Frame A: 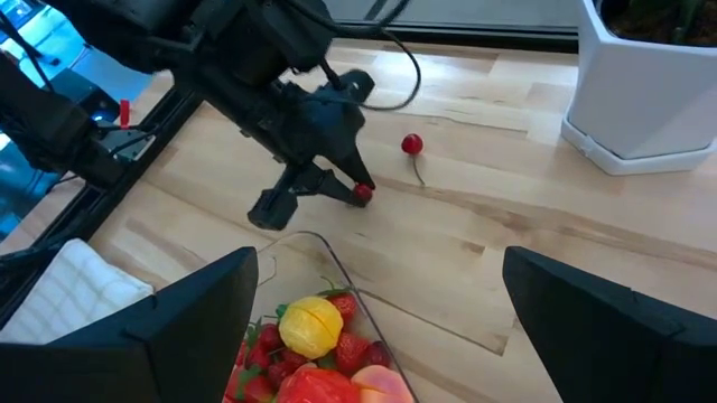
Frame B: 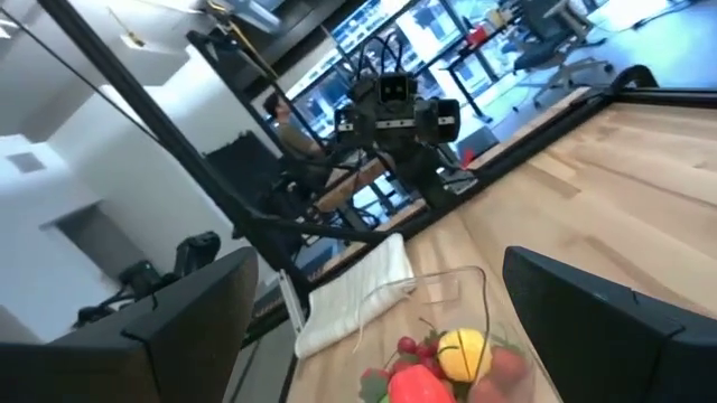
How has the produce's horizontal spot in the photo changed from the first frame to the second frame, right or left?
right
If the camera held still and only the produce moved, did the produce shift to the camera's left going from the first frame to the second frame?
no
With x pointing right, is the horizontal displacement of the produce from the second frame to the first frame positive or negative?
negative
